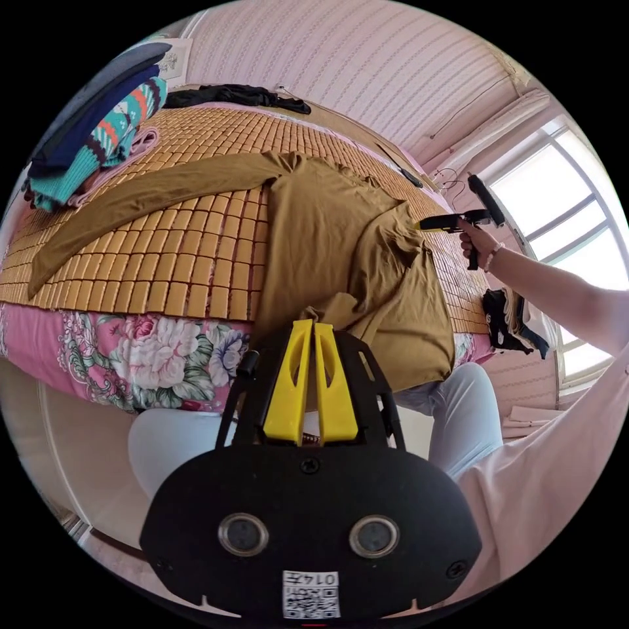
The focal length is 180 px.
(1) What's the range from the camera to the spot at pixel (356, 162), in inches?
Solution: 20.7 inches
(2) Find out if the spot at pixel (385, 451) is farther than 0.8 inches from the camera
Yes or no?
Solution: yes
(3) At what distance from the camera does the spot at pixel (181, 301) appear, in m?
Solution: 0.175 meters
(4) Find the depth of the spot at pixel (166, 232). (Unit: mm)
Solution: 184 millimeters
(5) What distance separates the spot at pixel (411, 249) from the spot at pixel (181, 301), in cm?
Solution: 48.0 centimeters
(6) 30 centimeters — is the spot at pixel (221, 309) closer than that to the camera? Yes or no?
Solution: yes
